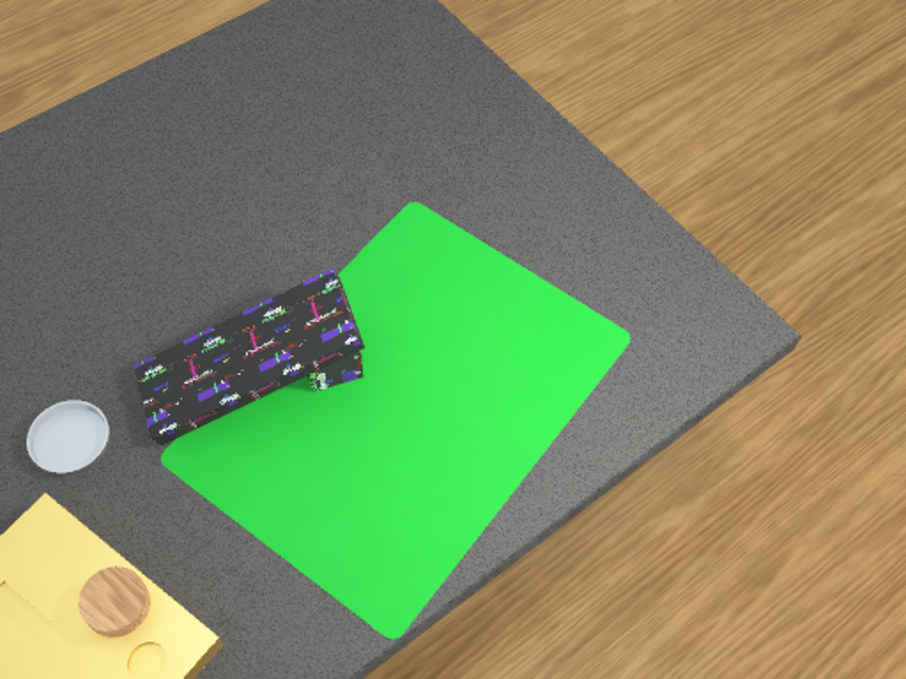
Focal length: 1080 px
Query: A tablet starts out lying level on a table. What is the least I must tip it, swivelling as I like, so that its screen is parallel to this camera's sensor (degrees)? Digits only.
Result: 31
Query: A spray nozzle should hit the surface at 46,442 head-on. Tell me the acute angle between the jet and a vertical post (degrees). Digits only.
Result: 0
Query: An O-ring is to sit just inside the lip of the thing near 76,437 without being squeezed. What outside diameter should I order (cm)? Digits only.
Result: 7
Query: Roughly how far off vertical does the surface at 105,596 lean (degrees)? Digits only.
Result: 90
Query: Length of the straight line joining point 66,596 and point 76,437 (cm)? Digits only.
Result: 16
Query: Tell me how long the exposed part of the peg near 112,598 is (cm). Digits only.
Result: 2
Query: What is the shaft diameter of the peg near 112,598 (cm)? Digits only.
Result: 5
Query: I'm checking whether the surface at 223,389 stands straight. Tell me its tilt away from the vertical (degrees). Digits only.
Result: 71
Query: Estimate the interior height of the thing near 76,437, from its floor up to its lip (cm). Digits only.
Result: 1
